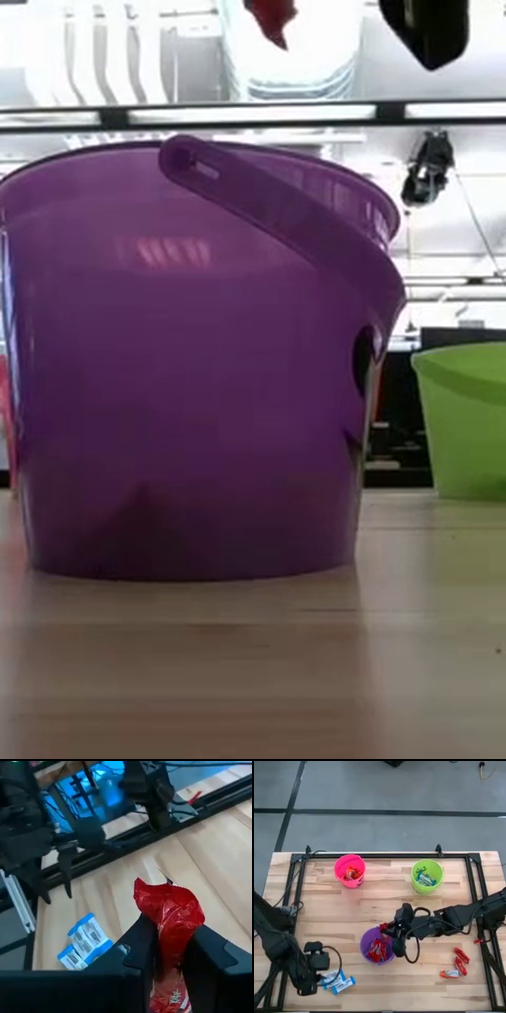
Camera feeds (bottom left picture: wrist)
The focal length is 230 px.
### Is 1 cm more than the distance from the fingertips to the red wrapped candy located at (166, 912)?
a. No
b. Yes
a

